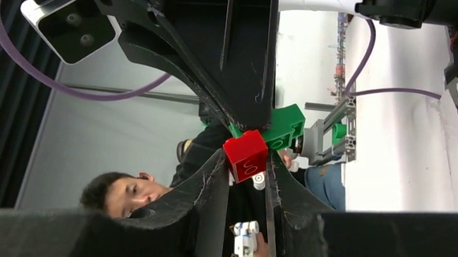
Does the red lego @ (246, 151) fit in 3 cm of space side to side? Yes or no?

Yes

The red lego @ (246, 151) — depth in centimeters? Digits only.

12.4

